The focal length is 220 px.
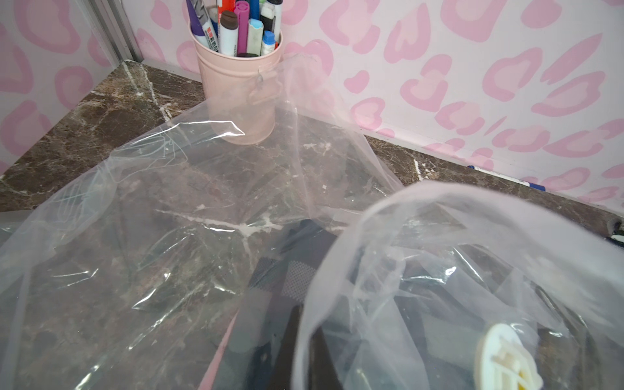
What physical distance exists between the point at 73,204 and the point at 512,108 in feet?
1.899

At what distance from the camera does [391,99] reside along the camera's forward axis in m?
0.353

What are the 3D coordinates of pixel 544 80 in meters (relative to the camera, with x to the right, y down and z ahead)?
(0.323, -0.143, 0.293)

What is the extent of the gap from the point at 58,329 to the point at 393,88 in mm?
459

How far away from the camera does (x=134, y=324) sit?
19.3 centimetres

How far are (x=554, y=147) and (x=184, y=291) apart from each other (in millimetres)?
575

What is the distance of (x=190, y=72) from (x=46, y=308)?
0.334 meters

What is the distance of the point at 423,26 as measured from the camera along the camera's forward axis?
0.273 m

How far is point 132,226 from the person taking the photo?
23.0 centimetres

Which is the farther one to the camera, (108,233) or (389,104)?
(389,104)

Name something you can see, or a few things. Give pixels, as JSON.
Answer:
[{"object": "dark blue blanket", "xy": [280, 280]}]

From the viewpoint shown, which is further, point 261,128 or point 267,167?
point 261,128

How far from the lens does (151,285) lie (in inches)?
8.24

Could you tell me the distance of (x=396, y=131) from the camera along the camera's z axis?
394 mm

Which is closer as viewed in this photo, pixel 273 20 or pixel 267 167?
pixel 273 20

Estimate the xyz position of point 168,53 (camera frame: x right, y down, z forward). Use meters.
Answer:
(-0.229, -0.221, 0.365)

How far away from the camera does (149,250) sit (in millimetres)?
223

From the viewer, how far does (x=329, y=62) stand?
32.8cm
